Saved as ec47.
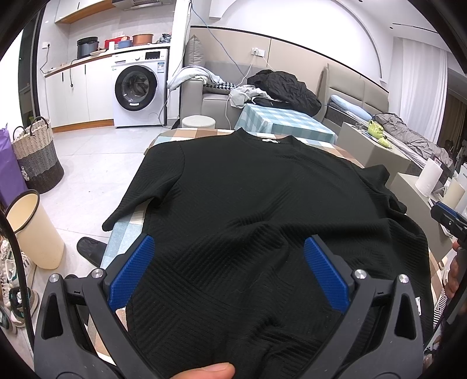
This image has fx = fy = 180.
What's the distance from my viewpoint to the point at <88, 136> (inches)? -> approximately 74 inches
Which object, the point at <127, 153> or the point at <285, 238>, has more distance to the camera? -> the point at <127, 153>
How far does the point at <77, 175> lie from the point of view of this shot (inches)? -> approximately 49 inches
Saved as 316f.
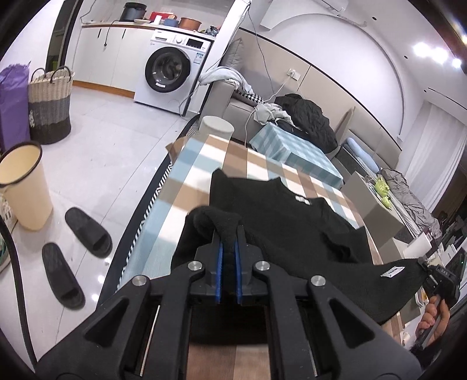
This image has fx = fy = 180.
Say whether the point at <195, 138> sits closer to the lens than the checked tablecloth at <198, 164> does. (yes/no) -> no
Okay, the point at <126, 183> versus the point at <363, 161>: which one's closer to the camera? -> the point at <126, 183>
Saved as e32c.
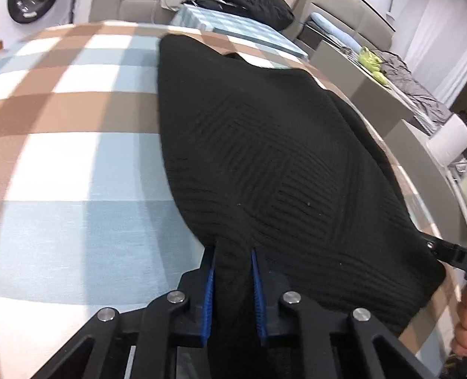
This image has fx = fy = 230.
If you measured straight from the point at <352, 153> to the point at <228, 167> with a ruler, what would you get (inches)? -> approximately 6 inches
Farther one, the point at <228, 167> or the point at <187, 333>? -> the point at <228, 167>
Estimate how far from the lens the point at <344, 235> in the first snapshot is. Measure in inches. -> approximately 12 inches
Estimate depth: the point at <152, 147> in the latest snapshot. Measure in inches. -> approximately 7 inches
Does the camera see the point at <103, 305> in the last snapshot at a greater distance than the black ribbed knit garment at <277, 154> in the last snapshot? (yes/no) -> no
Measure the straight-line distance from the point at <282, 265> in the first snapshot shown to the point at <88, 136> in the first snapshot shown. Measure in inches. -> approximately 108 inches
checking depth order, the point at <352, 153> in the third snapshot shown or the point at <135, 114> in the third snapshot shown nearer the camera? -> the point at <135, 114> in the third snapshot shown
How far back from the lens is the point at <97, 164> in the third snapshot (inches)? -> approximately 6 inches
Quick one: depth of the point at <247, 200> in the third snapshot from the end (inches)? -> approximately 14 inches
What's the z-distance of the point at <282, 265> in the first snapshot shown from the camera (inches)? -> approximately 10 inches
